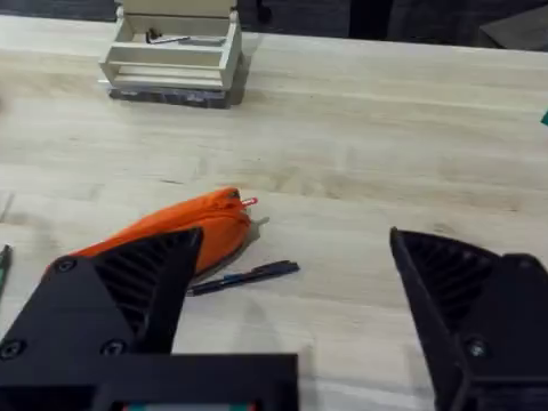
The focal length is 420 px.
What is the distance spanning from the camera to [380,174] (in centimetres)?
56.8

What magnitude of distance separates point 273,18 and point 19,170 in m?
1.66

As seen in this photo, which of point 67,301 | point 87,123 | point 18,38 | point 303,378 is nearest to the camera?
point 67,301

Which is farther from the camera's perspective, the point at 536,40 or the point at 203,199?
the point at 536,40

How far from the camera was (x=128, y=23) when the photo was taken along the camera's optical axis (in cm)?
65.5

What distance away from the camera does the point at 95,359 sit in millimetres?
109

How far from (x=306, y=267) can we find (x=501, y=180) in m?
0.29

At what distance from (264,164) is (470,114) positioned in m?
0.32

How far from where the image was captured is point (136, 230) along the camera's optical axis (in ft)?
1.47

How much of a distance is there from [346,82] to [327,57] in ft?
0.21

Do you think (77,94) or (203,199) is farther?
(77,94)

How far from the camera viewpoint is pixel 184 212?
0.46 meters

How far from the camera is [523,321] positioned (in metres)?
0.12

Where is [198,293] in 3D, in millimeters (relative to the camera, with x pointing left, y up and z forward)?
(90, -105, 504)

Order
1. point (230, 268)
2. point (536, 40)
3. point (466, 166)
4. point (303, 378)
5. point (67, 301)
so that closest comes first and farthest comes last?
point (67, 301) → point (303, 378) → point (230, 268) → point (466, 166) → point (536, 40)

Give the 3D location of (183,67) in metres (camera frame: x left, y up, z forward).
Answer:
(0.134, 0.204, 0.621)

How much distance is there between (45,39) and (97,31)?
0.09m

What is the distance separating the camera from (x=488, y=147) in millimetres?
577

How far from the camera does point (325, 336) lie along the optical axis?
0.47 meters

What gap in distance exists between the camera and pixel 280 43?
2.323 feet

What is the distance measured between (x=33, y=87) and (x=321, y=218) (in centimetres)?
52.4

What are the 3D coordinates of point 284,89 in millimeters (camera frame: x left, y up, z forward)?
(-17, 183, 656)

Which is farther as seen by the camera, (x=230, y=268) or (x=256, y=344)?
(x=230, y=268)
